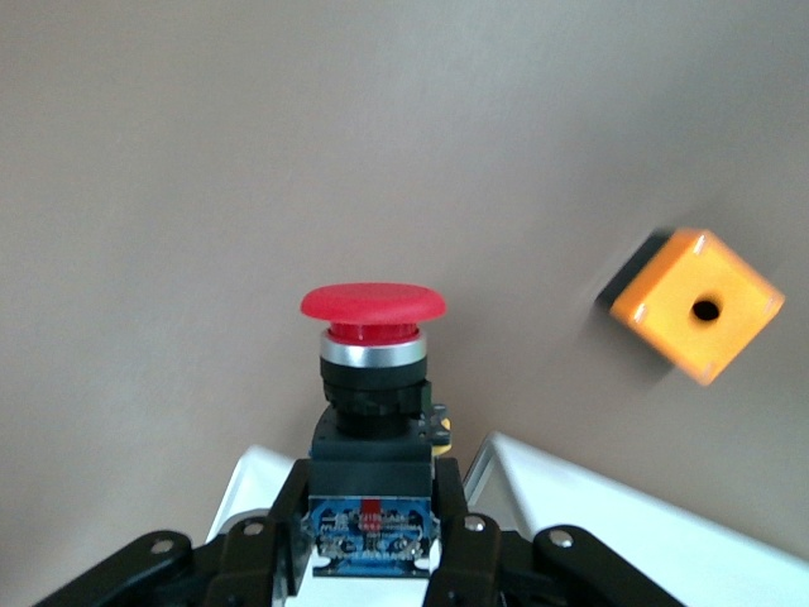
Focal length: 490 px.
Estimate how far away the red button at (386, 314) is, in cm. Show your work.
Physical size ≈ 3.9 cm
Opposite edges: (305, 314), (443, 314)
Size in pixels = 443 − 305 = 138 px
Distance from the camera = focal length × physical size / size in pixels = 490 × 3.9 / 138 = 13.8 cm
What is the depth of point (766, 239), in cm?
37.7
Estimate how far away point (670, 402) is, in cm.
40.3
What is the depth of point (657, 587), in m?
0.092
